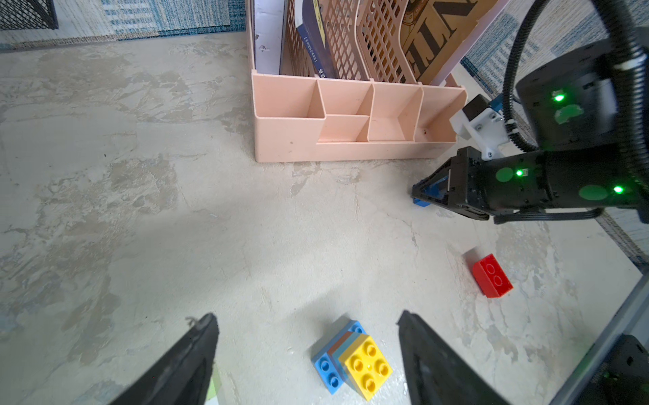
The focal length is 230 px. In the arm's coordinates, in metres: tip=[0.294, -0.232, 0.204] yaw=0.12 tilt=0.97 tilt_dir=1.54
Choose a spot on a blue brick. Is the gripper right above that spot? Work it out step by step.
Blue brick: at (330, 374)
Going straight down, the gripper lands at: (278, 325)
Error right in the picture ≈ 0.054 m
Error up in the picture ≈ -0.042 m
Picture right, in the arm's axes = (cos(yaw), sin(yaw)) = (cos(0.12), sin(0.12)) = (0.993, 0.120)
Picture up, in the arm's axes = (-sin(yaw), cos(yaw)) = (-0.120, 0.993)
Move = error right × picture right + error up × picture up = 0.054 × (0.993, 0.120) + (-0.042) × (-0.120, 0.993) = (0.059, -0.035) m
New position = tip + move = (0.294, -0.232) + (0.059, -0.035) = (0.353, -0.267) m
Length of the move = √(0.059² + (-0.035)²) = 0.069 m
Lined up (within 0.02 m)? 0.069 ≥ 0.02, so no
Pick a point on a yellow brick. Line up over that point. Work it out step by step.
Yellow brick: at (363, 361)
Going straight down, the gripper lands at: (278, 325)
Error right in the picture ≈ 0.066 m
Error up in the picture ≈ -0.026 m
Picture right, in the arm's axes = (cos(yaw), sin(yaw)) = (cos(0.12), sin(0.12)) = (0.993, 0.120)
Picture up, in the arm's axes = (-sin(yaw), cos(yaw)) = (-0.120, 0.993)
Move = error right × picture right + error up × picture up = 0.066 × (0.993, 0.120) + (-0.026) × (-0.120, 0.993) = (0.069, -0.018) m
New position = tip + move = (0.294, -0.232) + (0.069, -0.018) = (0.363, -0.250) m
Length of the move = √(0.069² + (-0.018)²) = 0.071 m
Lined up before moving (within 0.02 m)? 0.071 ≥ 0.02, so no
